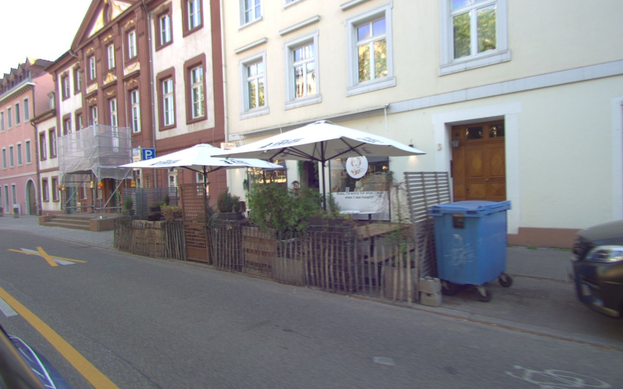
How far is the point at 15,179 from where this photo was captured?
3300 centimetres

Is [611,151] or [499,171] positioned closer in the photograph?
[611,151]

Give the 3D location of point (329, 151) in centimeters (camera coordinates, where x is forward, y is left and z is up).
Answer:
(903, -46, 110)

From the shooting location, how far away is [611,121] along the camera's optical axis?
6.71 meters

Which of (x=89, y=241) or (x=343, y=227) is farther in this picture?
(x=89, y=241)

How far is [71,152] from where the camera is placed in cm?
1906

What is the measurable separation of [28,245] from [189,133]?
7.24 m

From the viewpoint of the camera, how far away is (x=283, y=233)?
23.6 feet

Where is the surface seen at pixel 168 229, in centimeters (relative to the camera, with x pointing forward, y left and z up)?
(863, 356, -86)

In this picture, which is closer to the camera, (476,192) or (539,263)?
(539,263)

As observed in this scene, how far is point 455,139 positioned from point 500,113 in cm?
142

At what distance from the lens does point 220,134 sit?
14171 mm

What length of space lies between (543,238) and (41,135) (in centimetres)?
3490

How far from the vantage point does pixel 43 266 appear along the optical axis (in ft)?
28.0

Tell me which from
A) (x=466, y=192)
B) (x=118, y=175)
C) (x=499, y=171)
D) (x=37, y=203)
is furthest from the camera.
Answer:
(x=37, y=203)

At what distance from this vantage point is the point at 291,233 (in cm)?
625

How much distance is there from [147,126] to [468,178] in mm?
15257

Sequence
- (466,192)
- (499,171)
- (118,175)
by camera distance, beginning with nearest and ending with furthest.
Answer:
(499,171), (466,192), (118,175)

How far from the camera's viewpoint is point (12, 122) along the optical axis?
3300cm

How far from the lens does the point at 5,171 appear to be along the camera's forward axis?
34.9 meters

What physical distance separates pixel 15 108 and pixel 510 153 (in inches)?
1616

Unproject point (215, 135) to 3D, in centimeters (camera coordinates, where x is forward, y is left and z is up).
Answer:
(1432, 396, 240)

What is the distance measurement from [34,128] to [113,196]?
60.2 feet
